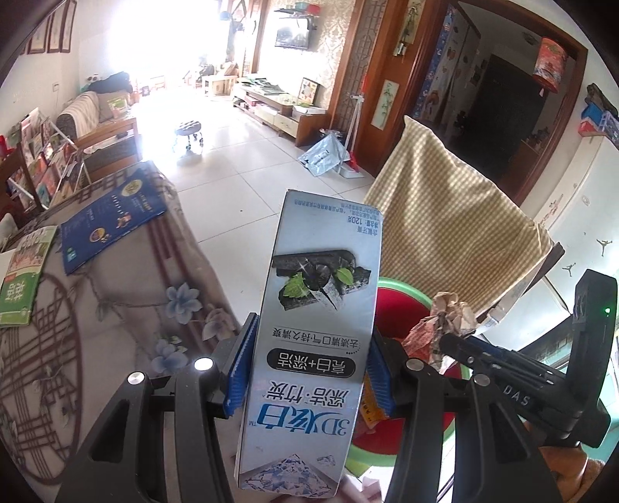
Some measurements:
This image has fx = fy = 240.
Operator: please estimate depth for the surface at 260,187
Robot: 68.0 inches
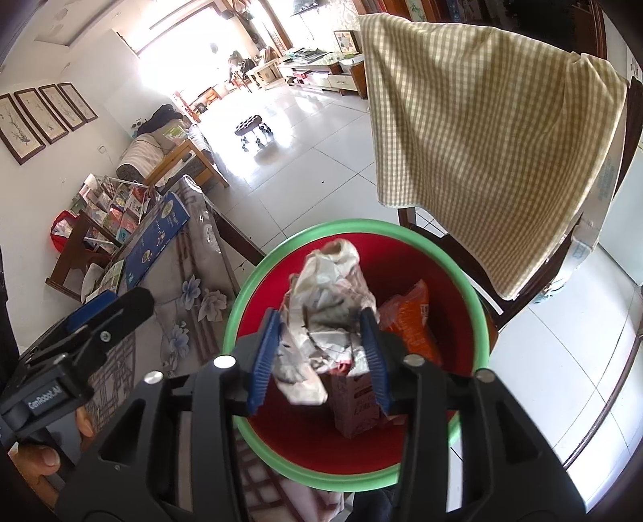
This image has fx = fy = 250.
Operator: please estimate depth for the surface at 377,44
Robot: 10.4 inches
